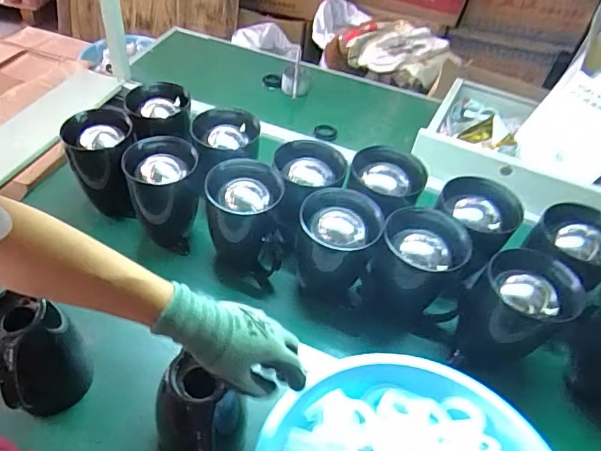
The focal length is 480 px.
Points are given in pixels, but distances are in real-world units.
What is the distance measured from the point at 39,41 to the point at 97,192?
6.343ft

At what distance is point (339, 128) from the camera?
51.20 inches

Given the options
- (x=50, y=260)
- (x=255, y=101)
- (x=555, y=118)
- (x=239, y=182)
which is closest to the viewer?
(x=50, y=260)

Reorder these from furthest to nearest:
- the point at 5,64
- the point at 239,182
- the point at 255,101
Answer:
the point at 5,64 > the point at 255,101 > the point at 239,182

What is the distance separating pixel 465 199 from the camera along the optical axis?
868 millimetres

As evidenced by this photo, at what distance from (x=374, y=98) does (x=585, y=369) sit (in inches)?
32.98

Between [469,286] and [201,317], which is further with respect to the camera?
[469,286]

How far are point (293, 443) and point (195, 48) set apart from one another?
1.27 meters

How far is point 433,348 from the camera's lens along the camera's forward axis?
2.817 ft

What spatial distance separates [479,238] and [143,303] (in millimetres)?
598

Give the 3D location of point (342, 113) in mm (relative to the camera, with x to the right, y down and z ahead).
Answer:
(98, -293, 1330)

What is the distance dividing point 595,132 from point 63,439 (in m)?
1.06

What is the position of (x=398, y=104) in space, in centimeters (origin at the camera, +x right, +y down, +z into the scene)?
(24.7, -31.8, 135.8)

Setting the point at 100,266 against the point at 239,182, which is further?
the point at 239,182

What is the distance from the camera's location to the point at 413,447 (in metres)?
0.62

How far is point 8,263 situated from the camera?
38.6cm

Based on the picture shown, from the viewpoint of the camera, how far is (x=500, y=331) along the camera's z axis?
779 millimetres

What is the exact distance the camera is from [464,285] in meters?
0.85

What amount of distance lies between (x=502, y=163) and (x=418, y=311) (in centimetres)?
42.2

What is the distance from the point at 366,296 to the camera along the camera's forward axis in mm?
872

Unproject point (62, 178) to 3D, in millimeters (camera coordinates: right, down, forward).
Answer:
(-658, -129, 1242)

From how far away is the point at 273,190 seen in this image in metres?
0.82

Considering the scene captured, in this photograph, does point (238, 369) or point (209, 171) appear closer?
point (238, 369)
